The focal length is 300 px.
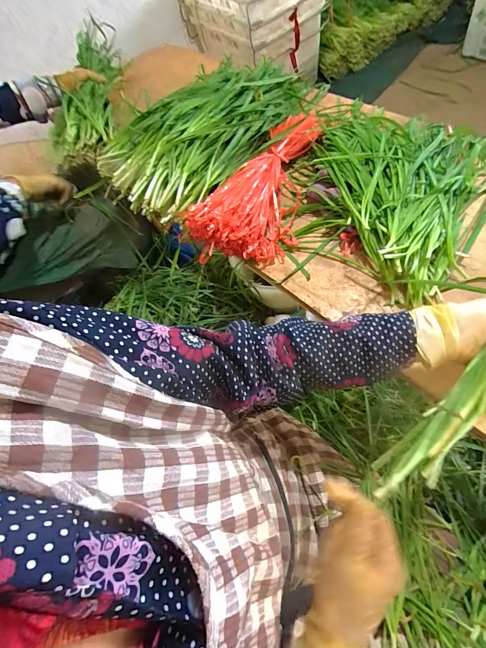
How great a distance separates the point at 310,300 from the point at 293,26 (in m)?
1.69

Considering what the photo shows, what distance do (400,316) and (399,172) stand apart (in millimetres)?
281

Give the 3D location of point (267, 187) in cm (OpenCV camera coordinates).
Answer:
(4.4, -23.7, 52.2)

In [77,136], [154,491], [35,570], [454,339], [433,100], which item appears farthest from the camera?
[433,100]

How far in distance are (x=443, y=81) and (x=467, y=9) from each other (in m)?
0.67

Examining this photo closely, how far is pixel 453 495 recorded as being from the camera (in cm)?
50.5

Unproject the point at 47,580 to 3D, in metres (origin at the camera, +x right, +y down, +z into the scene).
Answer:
(-0.069, 0.091, 0.113)

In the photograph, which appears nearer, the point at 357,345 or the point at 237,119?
the point at 357,345

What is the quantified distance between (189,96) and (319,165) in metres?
0.32

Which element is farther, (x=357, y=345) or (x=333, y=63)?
(x=333, y=63)

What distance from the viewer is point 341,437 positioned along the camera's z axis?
0.68 m

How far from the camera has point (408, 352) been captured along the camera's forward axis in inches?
12.38

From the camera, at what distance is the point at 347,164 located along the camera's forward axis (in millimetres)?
505

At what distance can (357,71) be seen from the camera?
1.79 m

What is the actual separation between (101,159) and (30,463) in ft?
2.10

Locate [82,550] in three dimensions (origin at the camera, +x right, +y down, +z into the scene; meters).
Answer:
(-0.070, 0.099, 0.138)

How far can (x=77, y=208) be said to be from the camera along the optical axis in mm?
868

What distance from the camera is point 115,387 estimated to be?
0.18 m

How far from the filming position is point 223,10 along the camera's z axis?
54.29 inches

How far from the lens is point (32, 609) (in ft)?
0.37

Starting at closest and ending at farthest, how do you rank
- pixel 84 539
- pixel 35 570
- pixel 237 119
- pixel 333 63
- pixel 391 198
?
pixel 35 570, pixel 84 539, pixel 391 198, pixel 237 119, pixel 333 63

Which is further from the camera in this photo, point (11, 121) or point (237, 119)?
point (11, 121)

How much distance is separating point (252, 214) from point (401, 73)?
81.93 inches
